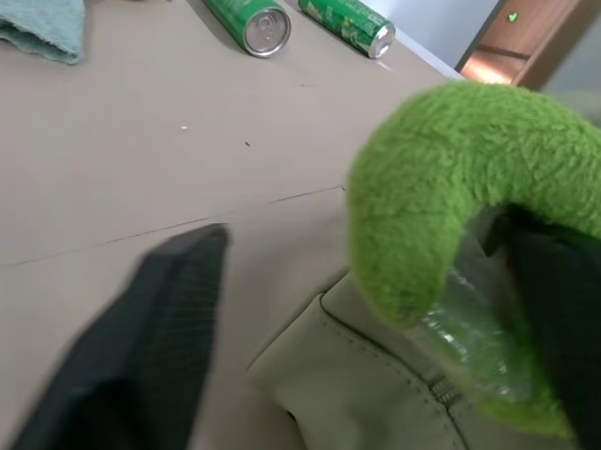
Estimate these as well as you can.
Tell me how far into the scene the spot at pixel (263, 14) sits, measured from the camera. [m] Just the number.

0.426

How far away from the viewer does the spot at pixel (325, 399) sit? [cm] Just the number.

14.4

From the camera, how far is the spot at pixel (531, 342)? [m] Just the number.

0.087

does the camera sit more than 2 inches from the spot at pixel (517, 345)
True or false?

True

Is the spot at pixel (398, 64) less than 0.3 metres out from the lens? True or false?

False

